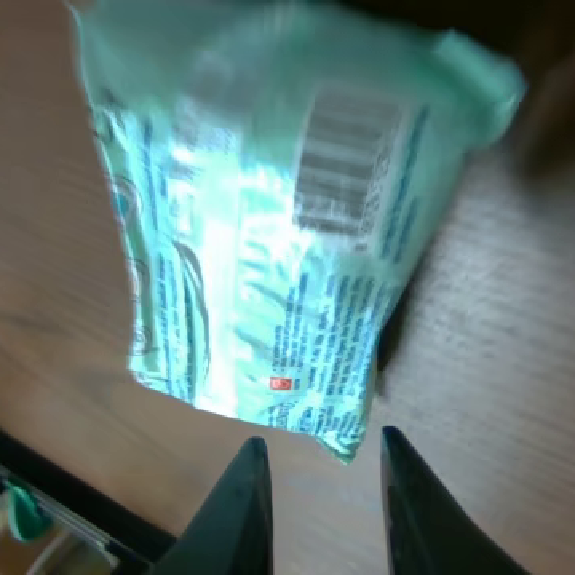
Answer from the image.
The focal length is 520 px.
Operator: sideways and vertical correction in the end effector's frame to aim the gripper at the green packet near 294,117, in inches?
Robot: 0.1 in left / 2.4 in up.
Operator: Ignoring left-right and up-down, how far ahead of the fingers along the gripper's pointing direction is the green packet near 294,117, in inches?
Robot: 0.3 in.
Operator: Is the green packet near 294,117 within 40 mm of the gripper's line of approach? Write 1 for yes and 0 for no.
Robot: 0
